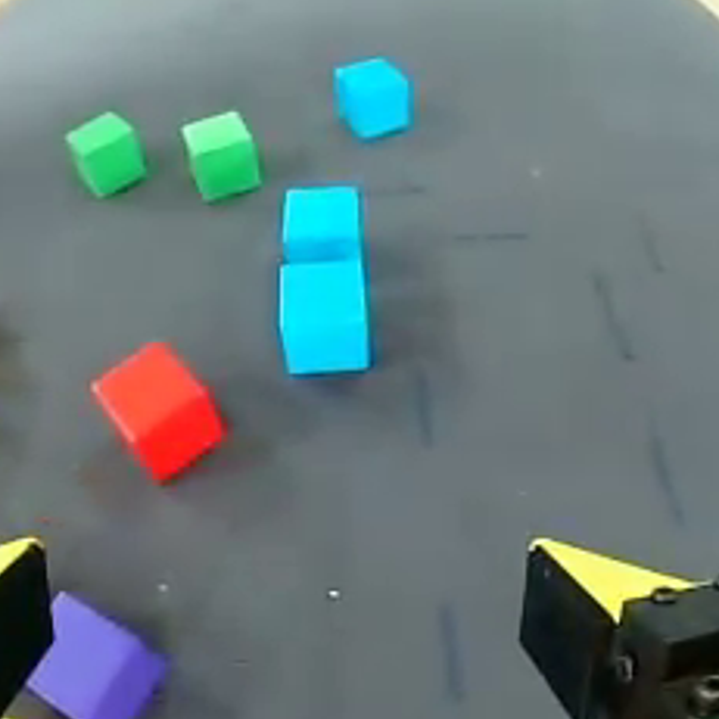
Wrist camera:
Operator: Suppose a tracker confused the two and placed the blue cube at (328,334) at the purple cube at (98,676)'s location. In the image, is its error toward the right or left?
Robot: Left.
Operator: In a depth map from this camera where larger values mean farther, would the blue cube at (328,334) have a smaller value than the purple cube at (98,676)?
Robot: No.
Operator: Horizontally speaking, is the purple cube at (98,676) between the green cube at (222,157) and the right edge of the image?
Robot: No.
